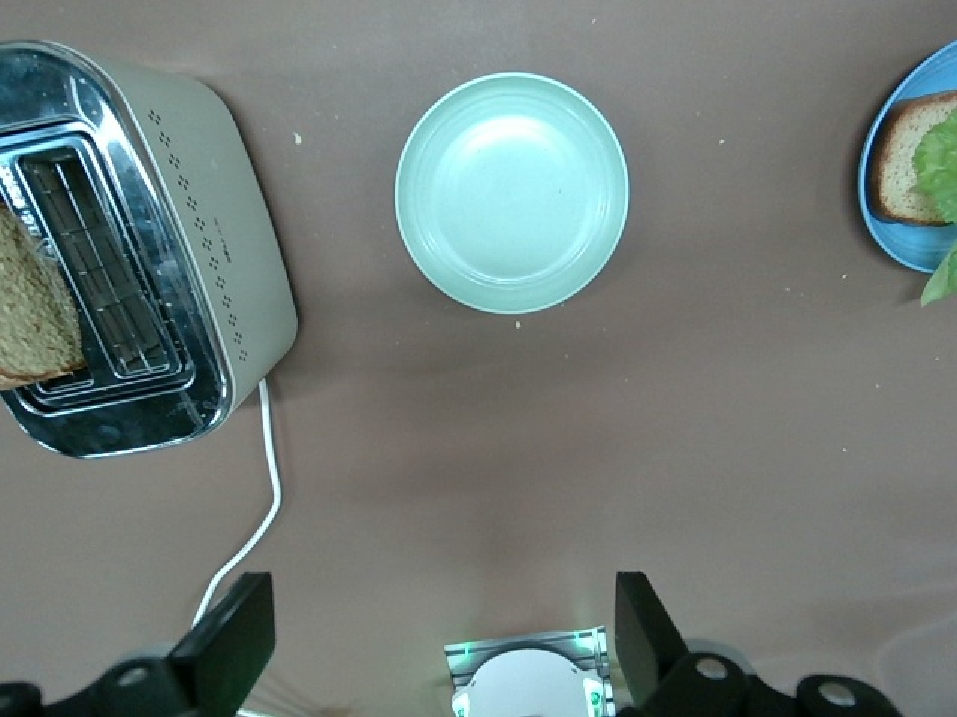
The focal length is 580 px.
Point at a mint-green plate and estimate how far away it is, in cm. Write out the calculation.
Pixel: (513, 175)
Edge pixels: (511, 73), (511, 312)
Span in pixels = 312 - 73 = 239 px
True span: about 19.9 cm
Depth = focal length * true span / span in pixels = 580 * 19.9 / 239 = 48.3 cm
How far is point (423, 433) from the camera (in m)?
0.597
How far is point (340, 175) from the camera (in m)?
0.506
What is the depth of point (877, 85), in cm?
49.0
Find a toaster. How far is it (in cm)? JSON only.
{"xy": [127, 178], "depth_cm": 32.9}
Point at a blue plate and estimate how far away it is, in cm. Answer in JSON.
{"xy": [918, 247], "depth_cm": 52.7}
